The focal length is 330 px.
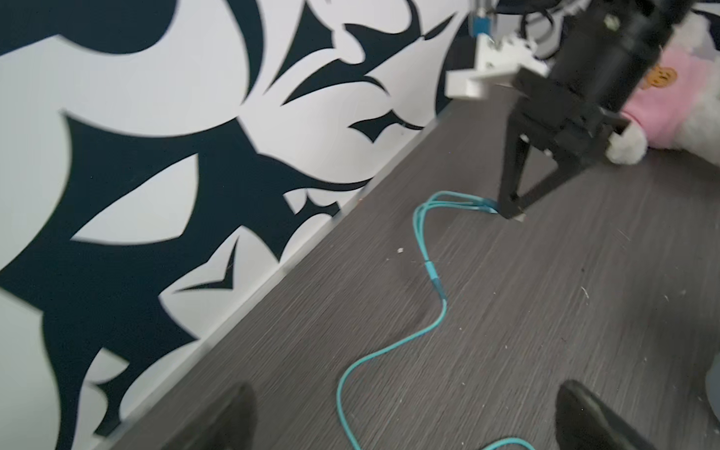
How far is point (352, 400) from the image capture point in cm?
32.6

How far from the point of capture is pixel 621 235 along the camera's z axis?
0.352 metres

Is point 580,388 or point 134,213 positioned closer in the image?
point 580,388

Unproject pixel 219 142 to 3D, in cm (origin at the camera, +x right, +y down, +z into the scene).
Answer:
(-15.0, -8.5, 37.9)

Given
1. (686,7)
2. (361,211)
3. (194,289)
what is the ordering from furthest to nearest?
1. (361,211)
2. (194,289)
3. (686,7)

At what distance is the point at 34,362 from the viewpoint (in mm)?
334

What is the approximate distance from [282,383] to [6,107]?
30.3 cm

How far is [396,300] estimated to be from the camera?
0.383 m

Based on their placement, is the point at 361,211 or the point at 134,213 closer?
the point at 134,213

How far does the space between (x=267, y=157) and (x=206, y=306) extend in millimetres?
186

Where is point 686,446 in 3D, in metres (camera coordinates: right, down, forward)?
(0.250, 0.160, 0.230)

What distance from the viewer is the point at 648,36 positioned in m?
0.177

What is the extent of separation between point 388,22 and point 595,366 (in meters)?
0.488

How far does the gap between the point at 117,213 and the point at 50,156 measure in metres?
0.064

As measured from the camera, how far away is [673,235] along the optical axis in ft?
1.096

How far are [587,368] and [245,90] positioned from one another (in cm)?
43.3

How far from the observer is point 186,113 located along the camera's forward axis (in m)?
0.348

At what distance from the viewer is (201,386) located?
38.3cm

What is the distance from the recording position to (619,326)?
295 mm

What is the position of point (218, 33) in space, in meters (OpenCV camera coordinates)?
(-0.138, -0.178, 0.342)

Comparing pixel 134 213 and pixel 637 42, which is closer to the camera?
pixel 637 42

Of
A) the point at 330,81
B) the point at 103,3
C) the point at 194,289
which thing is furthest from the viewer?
the point at 330,81

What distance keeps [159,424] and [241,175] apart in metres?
0.255
